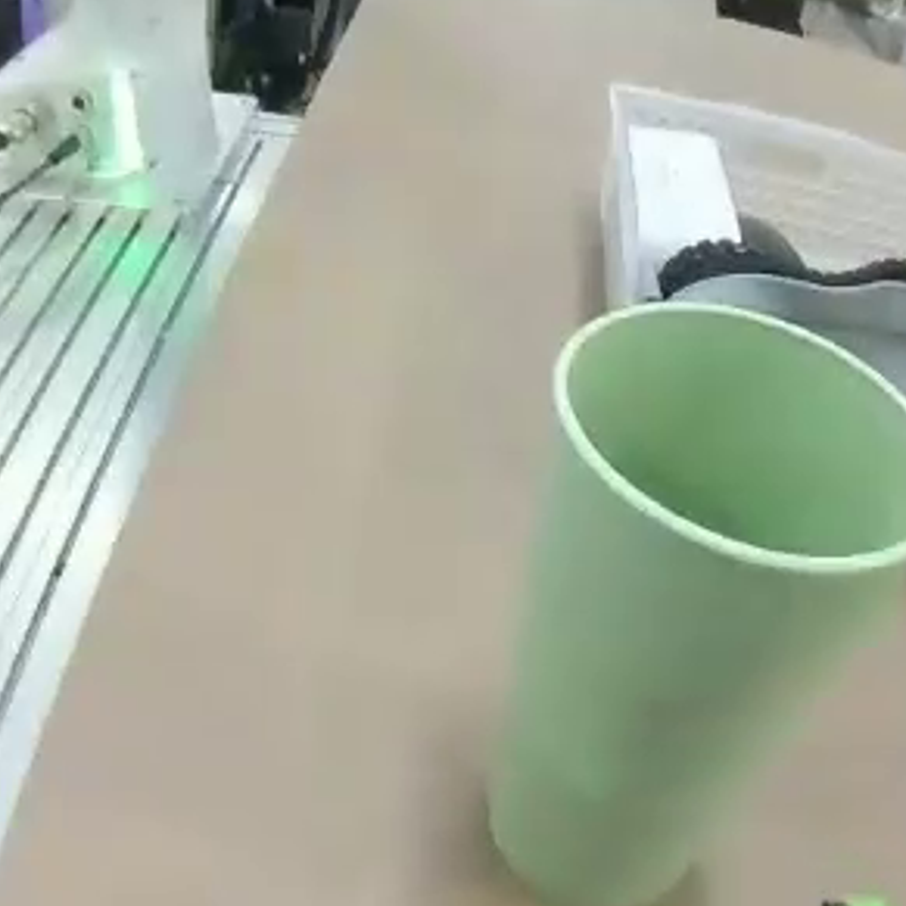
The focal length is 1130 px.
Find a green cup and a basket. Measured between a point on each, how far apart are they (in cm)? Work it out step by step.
Green cup: pixel (748, 487), depth ~ 28.5 cm
Basket: pixel (851, 200), depth ~ 60.5 cm
Difference across the image ~ 25.4 cm
Depth difference = 60.5 - 28.5 = 32.0 cm
Distance = sqrt(difference across the image**2 + depth difference**2) = sqrt(25.4**2 + 32.0**2) = 40.9 cm
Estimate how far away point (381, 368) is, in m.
0.489
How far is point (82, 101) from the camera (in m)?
0.791
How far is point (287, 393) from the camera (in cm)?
46.7
